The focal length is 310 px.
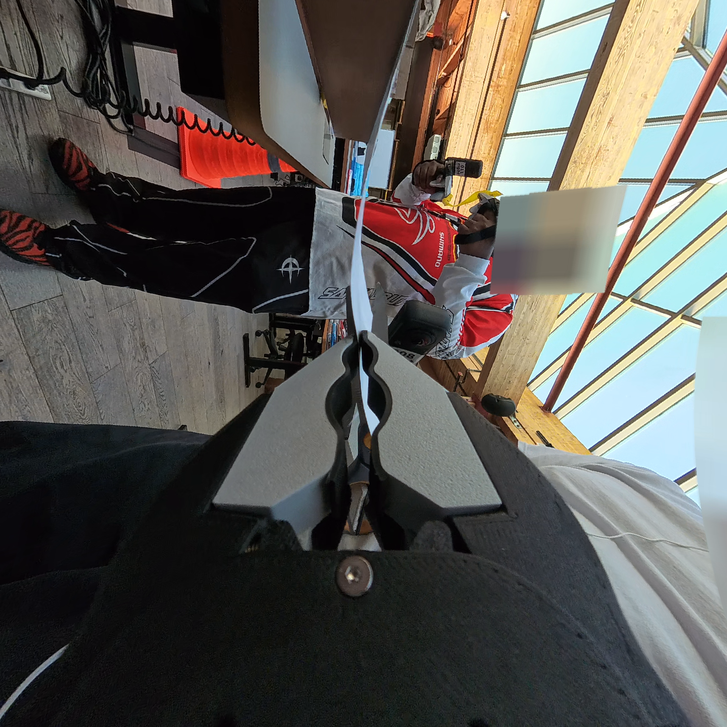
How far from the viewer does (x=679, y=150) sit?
298.7cm

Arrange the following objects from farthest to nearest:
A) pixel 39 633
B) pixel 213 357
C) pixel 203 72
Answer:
pixel 213 357 → pixel 203 72 → pixel 39 633

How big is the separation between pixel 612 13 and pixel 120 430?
14.881 ft

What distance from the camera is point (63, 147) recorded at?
84.5 centimetres

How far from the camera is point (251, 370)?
309.2cm

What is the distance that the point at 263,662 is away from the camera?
0.041 metres

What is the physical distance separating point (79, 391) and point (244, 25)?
1.243m

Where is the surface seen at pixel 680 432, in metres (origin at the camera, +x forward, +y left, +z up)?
(3.347, -3.484, -0.754)

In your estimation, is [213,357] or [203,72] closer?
[203,72]

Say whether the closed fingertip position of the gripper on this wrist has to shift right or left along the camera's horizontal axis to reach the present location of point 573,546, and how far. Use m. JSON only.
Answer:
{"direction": "right", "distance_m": 0.040}

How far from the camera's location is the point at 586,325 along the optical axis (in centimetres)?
382.8

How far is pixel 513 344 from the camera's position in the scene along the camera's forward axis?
3828 millimetres

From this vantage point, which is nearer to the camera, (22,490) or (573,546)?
(573,546)

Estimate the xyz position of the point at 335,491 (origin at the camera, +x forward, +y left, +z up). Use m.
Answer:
(0.074, 0.007, -0.031)

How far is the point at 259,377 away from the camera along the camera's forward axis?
3585mm

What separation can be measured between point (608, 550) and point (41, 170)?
4.651ft

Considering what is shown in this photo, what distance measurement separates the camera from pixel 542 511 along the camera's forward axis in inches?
2.49

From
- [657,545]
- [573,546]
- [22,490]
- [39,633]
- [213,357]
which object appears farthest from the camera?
[213,357]

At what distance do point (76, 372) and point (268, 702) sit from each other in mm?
1371

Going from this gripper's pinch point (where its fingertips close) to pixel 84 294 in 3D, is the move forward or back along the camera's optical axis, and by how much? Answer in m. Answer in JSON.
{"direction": "forward", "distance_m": 0.876}

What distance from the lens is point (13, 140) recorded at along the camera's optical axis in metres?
0.767

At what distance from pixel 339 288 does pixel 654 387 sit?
4743mm

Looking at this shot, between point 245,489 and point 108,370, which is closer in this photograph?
point 245,489

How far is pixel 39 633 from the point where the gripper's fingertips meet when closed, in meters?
0.282

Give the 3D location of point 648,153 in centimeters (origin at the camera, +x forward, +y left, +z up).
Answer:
(495.2, -462.6, 340.8)

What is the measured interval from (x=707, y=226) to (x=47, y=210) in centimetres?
690.7

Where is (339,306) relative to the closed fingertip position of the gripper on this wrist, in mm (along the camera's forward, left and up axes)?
(733, 69, 151)
